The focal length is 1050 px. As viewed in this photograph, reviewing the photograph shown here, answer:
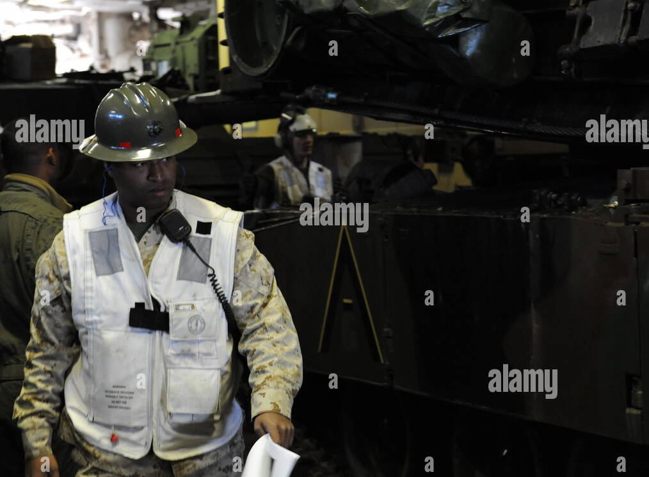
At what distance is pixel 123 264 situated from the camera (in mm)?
3105

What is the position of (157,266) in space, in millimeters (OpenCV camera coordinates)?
(-491, 83, 3090)

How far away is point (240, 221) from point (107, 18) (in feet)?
84.2

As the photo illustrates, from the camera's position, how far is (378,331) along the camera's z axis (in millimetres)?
5428

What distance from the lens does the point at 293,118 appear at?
306 inches

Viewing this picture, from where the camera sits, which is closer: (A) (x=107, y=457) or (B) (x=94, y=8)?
(A) (x=107, y=457)

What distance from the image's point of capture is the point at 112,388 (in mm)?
3058

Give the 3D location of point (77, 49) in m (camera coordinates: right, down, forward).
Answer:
(-6.56, -5.02, 28.08)

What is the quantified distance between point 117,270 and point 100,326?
6.8 inches

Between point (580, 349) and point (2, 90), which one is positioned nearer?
point (580, 349)

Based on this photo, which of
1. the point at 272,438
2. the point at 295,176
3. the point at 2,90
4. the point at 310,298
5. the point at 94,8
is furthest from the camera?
the point at 94,8

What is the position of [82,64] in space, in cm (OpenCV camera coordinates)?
(-632, -453, 2761)

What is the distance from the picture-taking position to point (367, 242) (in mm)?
5443

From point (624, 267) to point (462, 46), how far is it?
3.74ft

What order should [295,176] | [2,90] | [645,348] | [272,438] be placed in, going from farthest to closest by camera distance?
[2,90] > [295,176] > [645,348] > [272,438]

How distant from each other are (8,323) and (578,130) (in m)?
2.54

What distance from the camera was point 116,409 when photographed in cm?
306

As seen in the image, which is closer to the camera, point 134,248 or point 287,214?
point 134,248

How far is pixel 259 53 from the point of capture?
19.4ft

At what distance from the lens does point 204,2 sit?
80.6ft

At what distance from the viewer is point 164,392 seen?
304 cm

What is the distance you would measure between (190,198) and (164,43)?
9102 mm

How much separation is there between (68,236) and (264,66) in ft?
9.02
